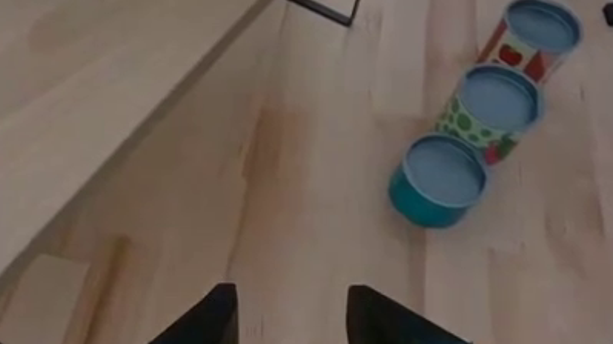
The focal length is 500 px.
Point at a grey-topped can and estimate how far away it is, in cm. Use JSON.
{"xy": [495, 106], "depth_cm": 36.1}
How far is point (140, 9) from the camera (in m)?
0.24
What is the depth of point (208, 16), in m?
0.25
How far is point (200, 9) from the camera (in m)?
0.25
